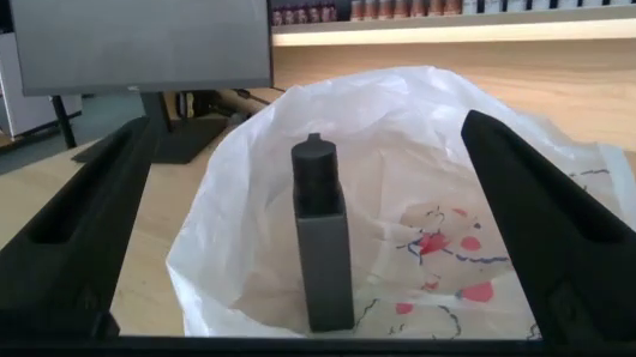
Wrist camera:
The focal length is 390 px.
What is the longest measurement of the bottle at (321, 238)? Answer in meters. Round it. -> 0.15 meters
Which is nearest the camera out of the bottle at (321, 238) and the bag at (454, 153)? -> The bottle
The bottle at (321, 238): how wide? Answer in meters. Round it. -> 0.03 meters
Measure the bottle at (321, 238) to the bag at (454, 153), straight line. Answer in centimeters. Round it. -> 16 centimeters
